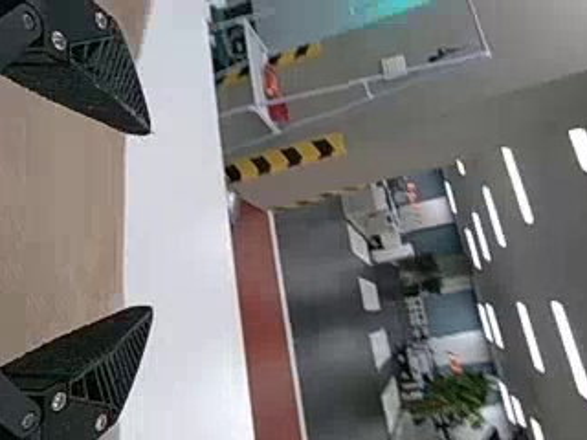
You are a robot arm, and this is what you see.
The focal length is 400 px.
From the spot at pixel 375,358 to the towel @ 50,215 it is 21.2 feet.
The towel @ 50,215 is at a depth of 0.9 feet.
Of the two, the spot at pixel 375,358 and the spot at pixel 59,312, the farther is the spot at pixel 375,358.
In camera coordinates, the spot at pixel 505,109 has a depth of 6.8 feet.
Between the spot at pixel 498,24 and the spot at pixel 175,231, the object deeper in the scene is the spot at pixel 498,24.
